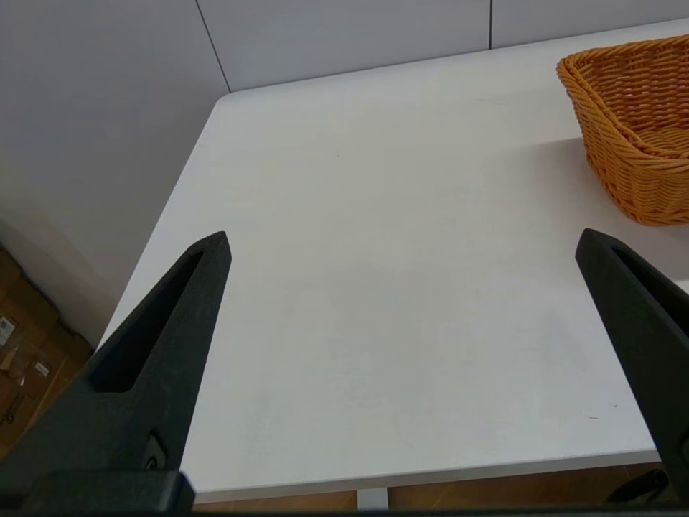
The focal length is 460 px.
Quick one: depth of the point at column 131, row 115? -> 28.1 in
Give the 3D distance separating the point at column 441, row 273 and the point at column 131, row 115. -> 22.4 in
Tell me the distance from the viewpoint to the point at column 441, row 273. -> 14.7 in
